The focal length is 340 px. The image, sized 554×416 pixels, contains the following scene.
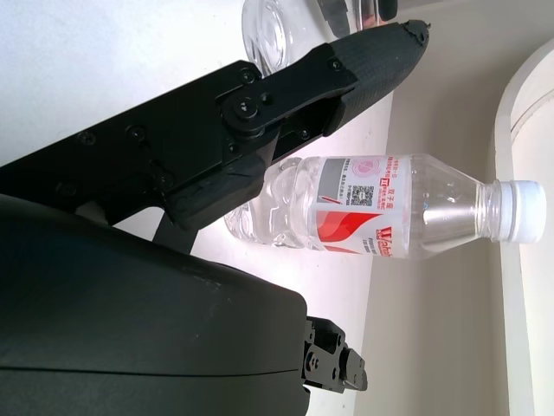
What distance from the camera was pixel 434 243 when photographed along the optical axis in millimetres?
169

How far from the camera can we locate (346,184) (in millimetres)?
182

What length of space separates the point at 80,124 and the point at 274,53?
166 millimetres

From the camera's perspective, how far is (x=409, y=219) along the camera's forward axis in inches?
6.56

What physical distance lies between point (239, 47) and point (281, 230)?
0.12 m

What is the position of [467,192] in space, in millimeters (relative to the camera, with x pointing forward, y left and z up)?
(164, -89, 8)

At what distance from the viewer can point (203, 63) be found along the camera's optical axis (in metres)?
0.19

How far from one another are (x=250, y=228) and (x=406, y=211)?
0.10 meters

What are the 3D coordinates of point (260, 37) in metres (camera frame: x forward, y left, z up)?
(0.237, 0.016, 0.120)

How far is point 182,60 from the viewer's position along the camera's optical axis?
17.4 cm

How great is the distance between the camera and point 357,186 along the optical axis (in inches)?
7.03

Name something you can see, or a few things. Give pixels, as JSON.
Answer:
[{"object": "bottle", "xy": [381, 208]}]

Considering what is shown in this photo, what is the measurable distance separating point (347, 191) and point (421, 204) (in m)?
0.04

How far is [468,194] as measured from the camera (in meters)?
0.16

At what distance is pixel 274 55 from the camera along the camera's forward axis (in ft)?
0.83
